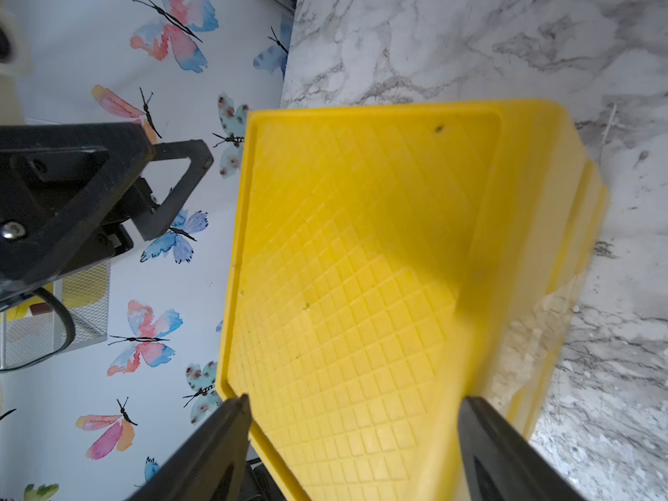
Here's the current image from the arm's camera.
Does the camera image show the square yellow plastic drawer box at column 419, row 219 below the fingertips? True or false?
False
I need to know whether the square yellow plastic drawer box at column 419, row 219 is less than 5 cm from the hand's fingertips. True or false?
False
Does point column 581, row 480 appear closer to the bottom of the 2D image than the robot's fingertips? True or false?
True
